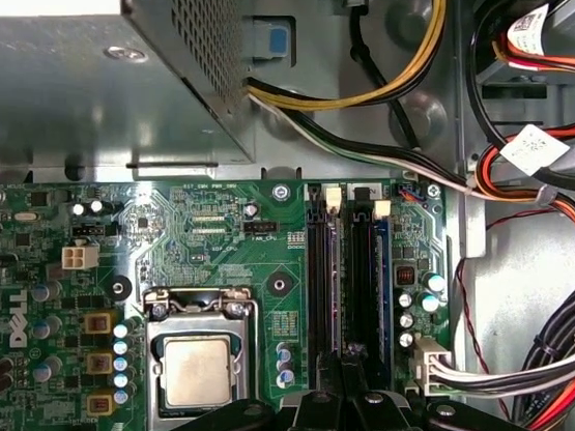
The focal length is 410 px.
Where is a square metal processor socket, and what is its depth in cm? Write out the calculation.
Position in the image: (196, 377)
Edge pixels: (194, 335), (197, 407)
Span in the image = √((197 − 194)² + (407 − 335)²) = 72 px
Real span ≈ 3.2 cm
Distance = focal length × real span ÷ span in the image = 410 × 3.2 ÷ 72 = 18.2 cm
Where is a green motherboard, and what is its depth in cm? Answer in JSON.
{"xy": [147, 305], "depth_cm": 18.7}
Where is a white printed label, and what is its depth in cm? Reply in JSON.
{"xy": [535, 149], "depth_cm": 12.4}
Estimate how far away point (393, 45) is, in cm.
20.9
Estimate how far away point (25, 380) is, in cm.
18.7
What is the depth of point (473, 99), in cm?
14.0
